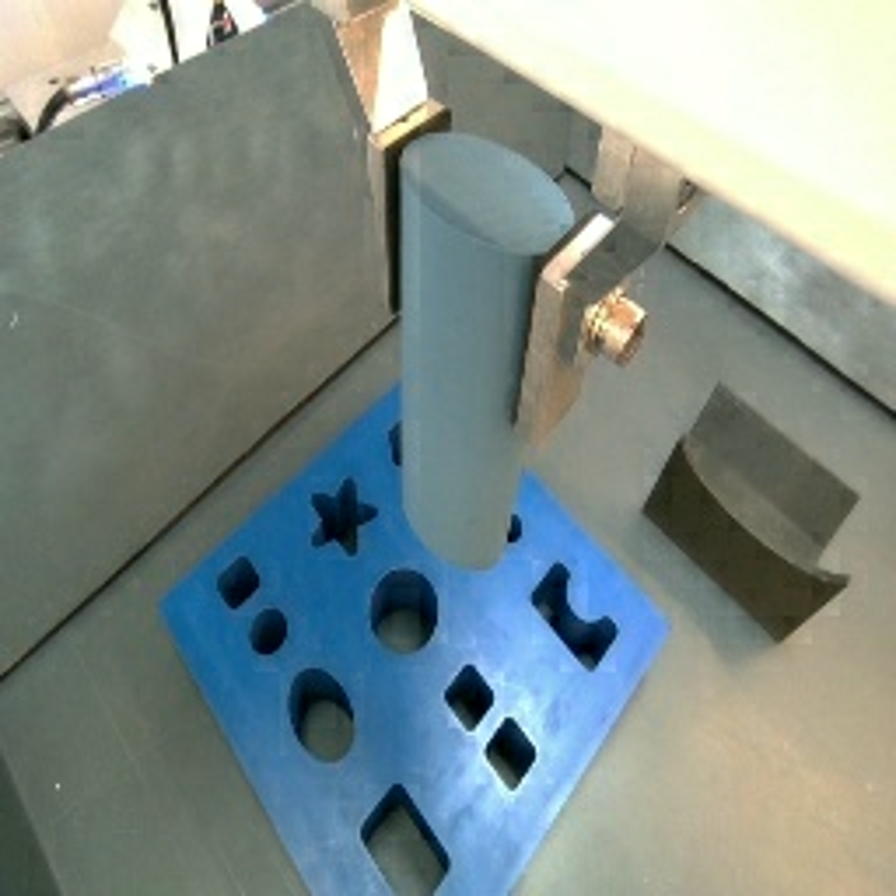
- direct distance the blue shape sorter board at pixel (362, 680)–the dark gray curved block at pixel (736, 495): 30.4 cm
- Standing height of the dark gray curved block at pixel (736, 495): 6.3 cm
